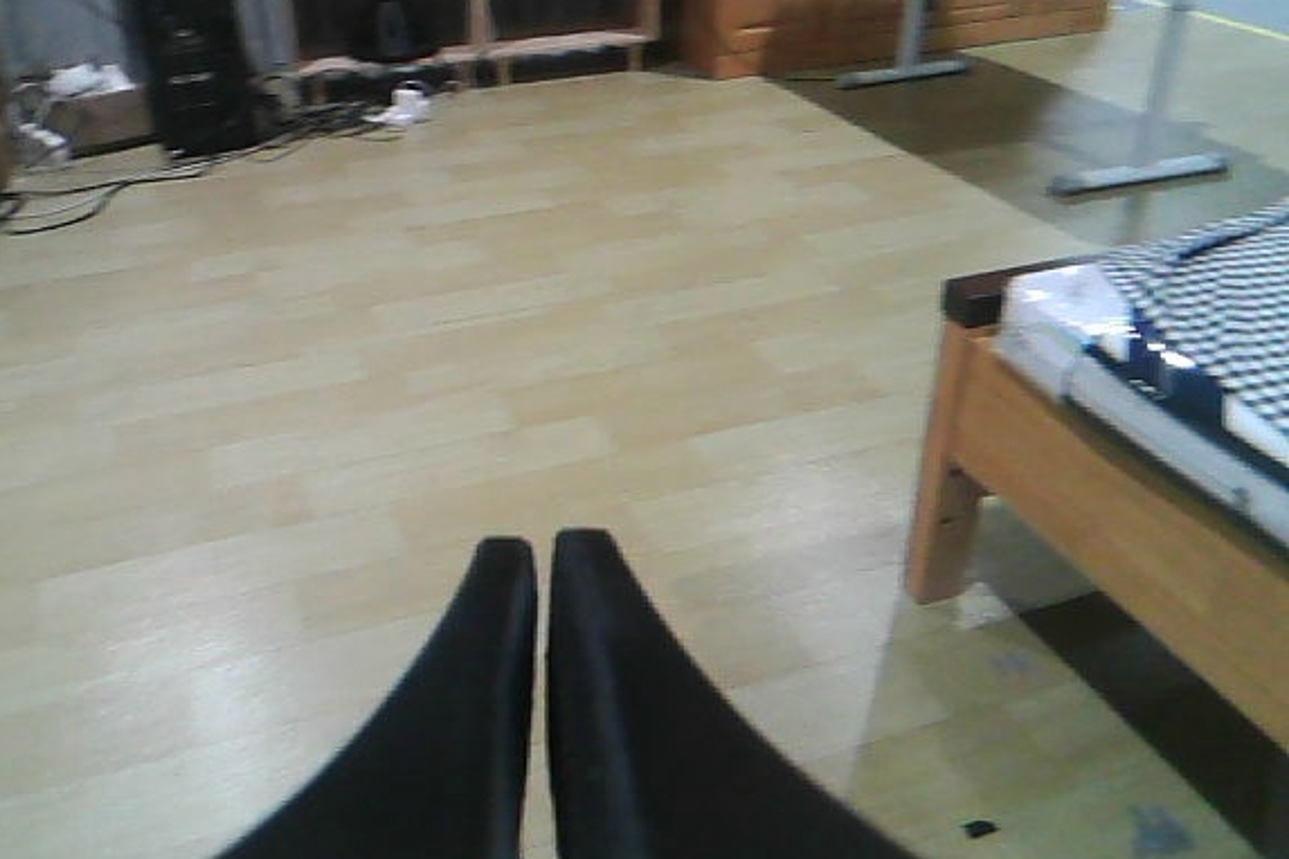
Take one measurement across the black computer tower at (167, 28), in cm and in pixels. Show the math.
Real size ≈ 27.2 cm
Edges: (127, 36), (235, 16)
Size in the image = √((235 - 127)² + (36 - 16)²) = 110 px
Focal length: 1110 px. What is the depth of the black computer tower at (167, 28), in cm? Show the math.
Depth = focal length · real size / size in the image = 1110 · 27.2 / 110 = 274.5 cm
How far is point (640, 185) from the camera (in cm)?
271.9
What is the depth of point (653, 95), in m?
3.375
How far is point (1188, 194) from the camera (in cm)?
257.2
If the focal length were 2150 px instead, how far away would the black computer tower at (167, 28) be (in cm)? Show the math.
Depth = focal length · real size / size in the image = 2150 · 27.2 / 110 = 531.6 cm
